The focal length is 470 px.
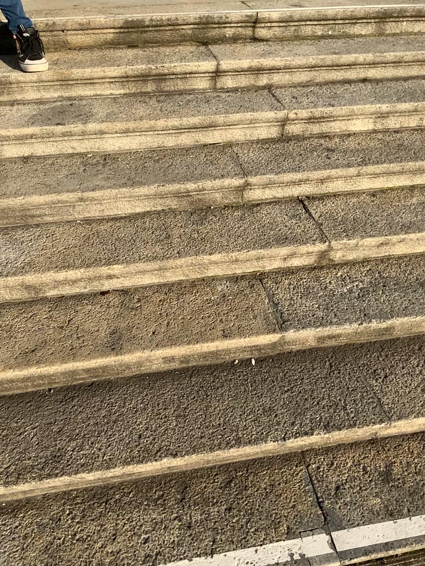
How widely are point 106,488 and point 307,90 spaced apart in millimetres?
1904

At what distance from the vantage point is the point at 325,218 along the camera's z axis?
74.0 inches

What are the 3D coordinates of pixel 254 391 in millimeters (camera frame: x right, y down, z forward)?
(142, 379, 1552)

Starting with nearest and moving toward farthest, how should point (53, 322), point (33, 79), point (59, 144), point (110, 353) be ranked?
1. point (110, 353)
2. point (53, 322)
3. point (59, 144)
4. point (33, 79)

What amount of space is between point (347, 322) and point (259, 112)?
40.5 inches

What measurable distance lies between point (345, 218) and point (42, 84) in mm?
1503

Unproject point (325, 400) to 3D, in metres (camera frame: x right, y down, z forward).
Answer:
(0.37, 0.40, 1.51)

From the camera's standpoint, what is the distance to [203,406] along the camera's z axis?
150 cm

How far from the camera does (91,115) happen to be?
2.05 m

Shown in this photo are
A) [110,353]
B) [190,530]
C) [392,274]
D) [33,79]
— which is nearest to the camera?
[190,530]

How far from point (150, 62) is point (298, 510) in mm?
1967

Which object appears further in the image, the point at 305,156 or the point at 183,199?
the point at 305,156

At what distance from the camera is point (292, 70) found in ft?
7.32

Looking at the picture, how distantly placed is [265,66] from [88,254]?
1257 millimetres

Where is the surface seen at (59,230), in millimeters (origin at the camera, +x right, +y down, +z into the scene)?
(-593, -184, 1829)

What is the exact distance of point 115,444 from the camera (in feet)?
4.57

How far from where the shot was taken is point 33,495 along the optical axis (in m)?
1.41

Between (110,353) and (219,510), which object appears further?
(110,353)

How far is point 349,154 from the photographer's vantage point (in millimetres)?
2031

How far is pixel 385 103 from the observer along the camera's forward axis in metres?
2.19

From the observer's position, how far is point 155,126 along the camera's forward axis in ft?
6.64

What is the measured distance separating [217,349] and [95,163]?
0.96m

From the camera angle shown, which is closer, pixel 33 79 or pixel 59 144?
pixel 59 144
